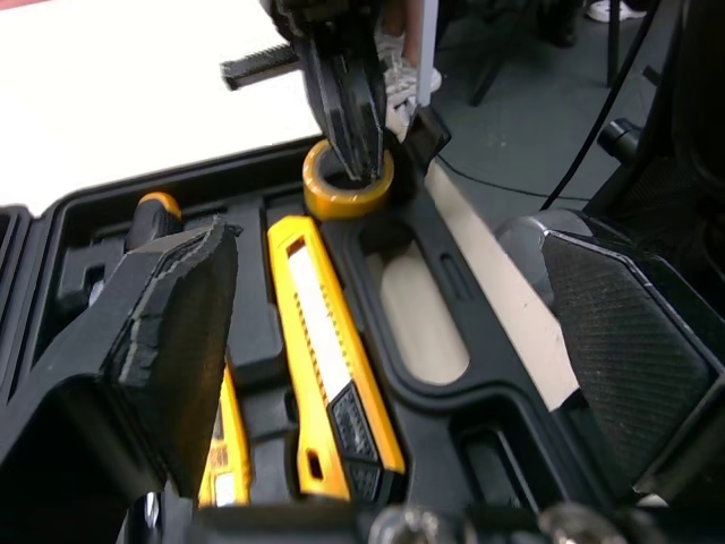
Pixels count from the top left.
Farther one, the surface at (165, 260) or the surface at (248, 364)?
the surface at (248, 364)
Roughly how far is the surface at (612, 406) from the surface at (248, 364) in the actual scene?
5.2 in
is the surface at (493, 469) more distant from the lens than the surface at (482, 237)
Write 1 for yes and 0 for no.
0
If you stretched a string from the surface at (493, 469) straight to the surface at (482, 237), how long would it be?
4.4 in
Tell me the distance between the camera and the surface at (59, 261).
8.8 in
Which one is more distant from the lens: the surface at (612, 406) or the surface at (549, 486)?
the surface at (549, 486)
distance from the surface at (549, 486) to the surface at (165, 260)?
5.2 in
